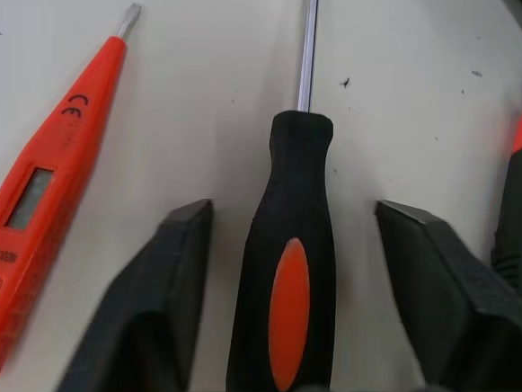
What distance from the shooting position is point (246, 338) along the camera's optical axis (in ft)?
0.26

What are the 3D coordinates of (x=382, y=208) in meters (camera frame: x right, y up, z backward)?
(0.034, -0.003, -0.098)

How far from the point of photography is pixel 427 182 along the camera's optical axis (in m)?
0.11

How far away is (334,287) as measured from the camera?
0.09 m

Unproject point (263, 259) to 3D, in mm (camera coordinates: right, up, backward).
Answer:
(1, -15, -84)

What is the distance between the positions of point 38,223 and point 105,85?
0.145 ft

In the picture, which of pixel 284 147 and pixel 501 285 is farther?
pixel 284 147

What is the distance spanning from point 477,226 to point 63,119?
125mm

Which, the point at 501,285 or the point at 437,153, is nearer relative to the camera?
the point at 501,285

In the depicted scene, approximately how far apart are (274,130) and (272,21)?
0.162 ft

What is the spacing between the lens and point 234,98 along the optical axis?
0.375 ft

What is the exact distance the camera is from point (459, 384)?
6.5 cm

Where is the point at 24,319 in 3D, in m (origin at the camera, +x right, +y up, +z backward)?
(-0.058, -0.030, -0.086)

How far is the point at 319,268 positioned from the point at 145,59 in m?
0.09

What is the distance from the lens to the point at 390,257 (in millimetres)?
91

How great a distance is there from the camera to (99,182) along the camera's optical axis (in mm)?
103

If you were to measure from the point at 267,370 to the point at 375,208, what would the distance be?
56mm

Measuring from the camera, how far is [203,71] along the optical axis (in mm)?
117

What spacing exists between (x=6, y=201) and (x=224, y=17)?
0.292 ft

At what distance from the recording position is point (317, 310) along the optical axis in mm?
81

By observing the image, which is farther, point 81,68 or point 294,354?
point 81,68
